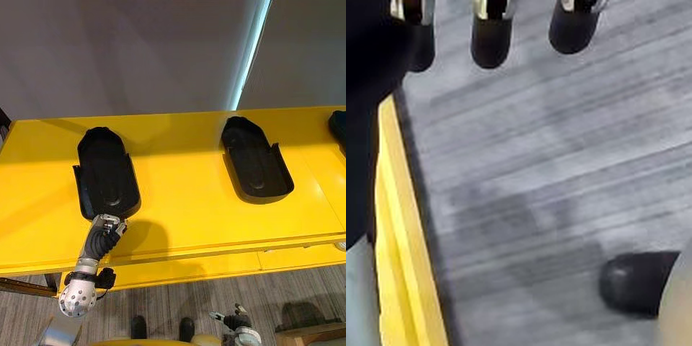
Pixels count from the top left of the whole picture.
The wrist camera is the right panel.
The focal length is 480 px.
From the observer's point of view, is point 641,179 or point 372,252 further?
point 641,179

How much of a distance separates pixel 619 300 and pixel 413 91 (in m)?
0.387

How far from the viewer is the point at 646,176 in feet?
2.041

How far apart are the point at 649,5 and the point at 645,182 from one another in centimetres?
22.5

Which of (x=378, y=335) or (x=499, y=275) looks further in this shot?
(x=499, y=275)

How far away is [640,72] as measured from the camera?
0.642m

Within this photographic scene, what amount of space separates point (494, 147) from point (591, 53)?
0.171 metres

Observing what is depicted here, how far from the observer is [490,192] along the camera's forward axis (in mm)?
647

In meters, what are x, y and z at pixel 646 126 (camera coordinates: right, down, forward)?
(0.150, -0.057, 0.631)

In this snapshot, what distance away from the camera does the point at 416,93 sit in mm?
688

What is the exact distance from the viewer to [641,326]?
1.957 ft

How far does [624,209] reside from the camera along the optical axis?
0.619 metres

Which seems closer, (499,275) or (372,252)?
(372,252)

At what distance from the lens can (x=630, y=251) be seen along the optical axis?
61.1cm

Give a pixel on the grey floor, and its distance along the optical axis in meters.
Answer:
(686, 90), 0.631 meters

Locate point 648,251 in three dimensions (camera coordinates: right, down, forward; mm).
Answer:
(147, 91, 609)

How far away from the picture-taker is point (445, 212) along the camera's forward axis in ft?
2.140

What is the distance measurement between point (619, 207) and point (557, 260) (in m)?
0.098
